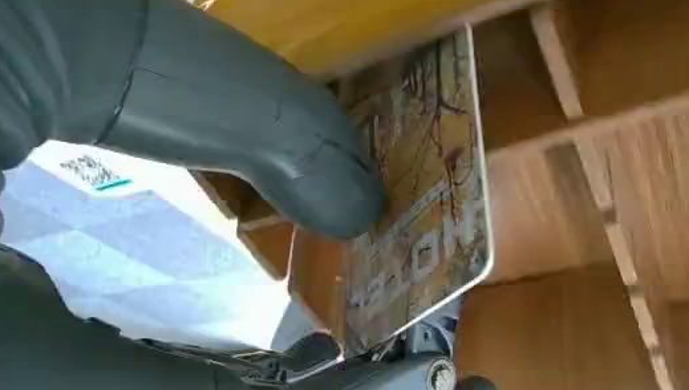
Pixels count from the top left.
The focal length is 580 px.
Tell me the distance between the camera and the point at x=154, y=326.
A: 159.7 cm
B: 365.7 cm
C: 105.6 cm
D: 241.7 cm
D: 241.7 cm
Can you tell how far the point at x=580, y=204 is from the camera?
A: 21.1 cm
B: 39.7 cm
A: 21.1 cm
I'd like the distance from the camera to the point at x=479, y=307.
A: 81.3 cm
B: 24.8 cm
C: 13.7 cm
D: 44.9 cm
B: 24.8 cm
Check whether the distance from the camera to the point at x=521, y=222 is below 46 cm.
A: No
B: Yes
B: Yes
